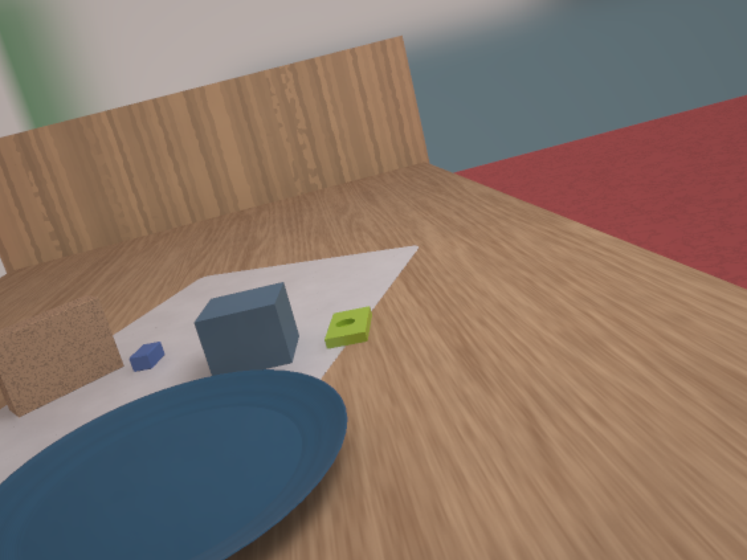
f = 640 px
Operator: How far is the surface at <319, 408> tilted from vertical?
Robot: Approx. 68 deg
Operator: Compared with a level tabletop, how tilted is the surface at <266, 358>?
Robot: Approx. 90 deg
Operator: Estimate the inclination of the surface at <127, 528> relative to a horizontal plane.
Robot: Approx. 0 deg
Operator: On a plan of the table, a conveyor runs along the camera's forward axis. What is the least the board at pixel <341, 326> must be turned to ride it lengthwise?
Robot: Approx. 8 deg
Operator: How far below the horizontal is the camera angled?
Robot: Approx. 17 deg
